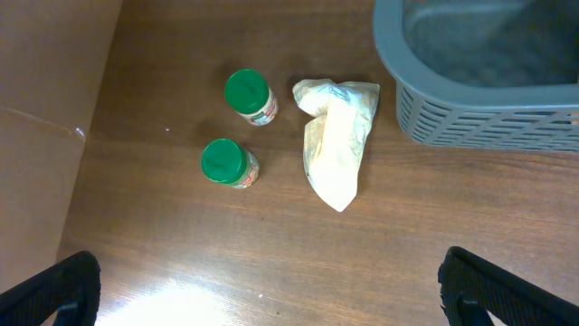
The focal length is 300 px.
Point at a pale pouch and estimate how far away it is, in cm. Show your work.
Location: (340, 104)
Edge pixels: (325, 201), (336, 84)
Apparent size = √((336 - 325)² + (201 - 84)²) = 118 px
Real size ≈ 17.6 cm
Depth = focal length × real size / apparent size = 300 × 17.6 / 118 = 44.7 cm
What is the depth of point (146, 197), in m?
0.547
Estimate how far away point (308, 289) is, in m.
0.447
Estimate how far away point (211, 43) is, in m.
0.585
